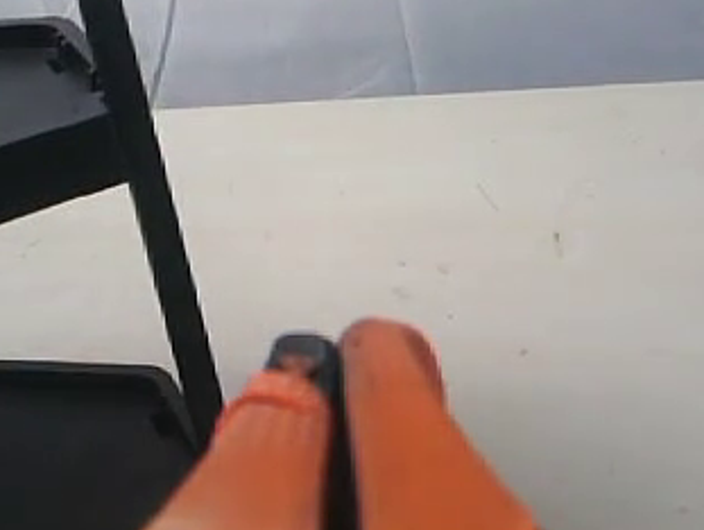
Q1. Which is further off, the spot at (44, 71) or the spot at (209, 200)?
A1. spot at (209, 200)

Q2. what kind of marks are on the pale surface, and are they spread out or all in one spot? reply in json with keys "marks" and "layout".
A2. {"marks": "small dark specks and faint scratches", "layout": "spread out"}

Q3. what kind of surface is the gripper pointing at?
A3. it's a flat, pale off-white surface, like a tabletop or board.

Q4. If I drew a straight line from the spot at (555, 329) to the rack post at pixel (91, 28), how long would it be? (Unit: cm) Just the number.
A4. 26

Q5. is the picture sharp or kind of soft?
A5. it's kind of soft and a bit blurry, especially around the gripper fingers.

